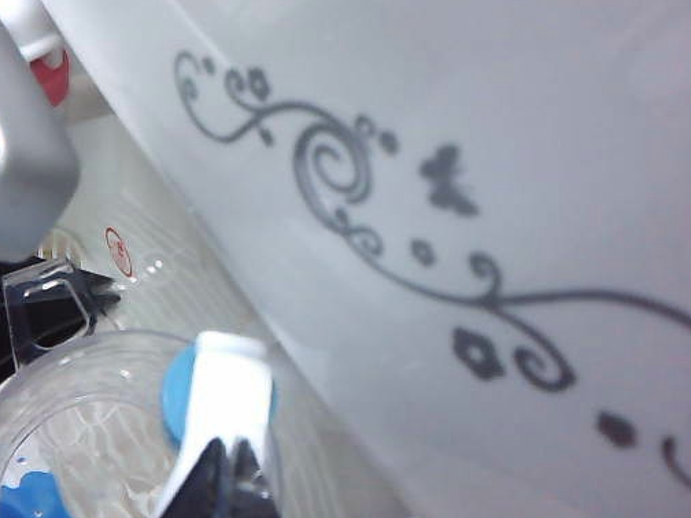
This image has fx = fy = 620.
Query: What advance is still needed to bring the fingertips level with the vertical switch at (235, 387)? Answer in a sentence.
Result: For the fingertips to be even with the vertical switch at (235, 387), the arm must advance 18 millimeters.
Query: Is the vertical switch at (235, 387) on the gripper's line, within 18 millimeters?
Result: Yes.
